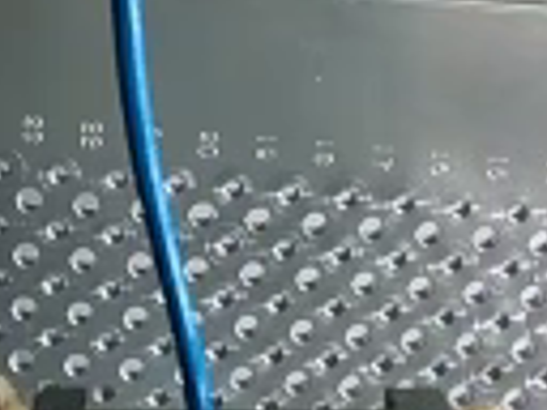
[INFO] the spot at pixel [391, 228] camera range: 17.7 inches
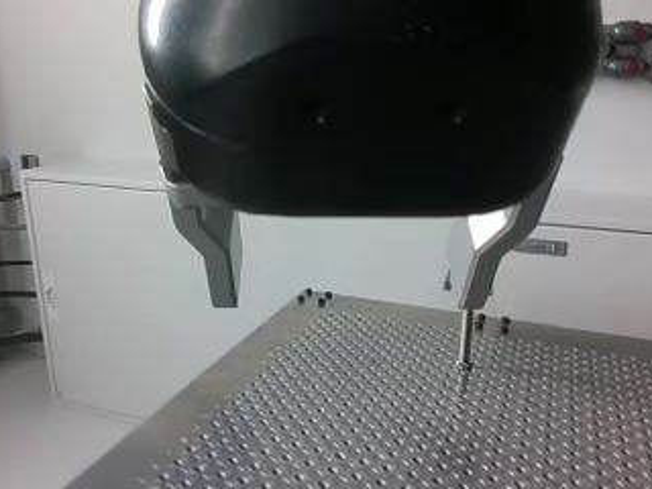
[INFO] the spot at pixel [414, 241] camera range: 51.2 inches
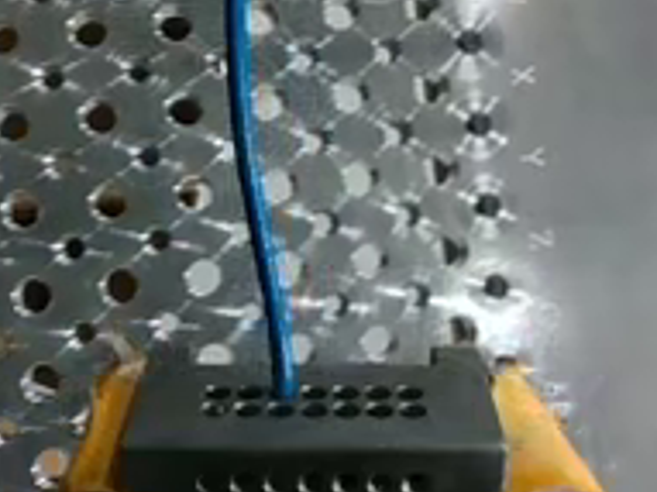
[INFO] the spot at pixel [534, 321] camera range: 10.0 inches
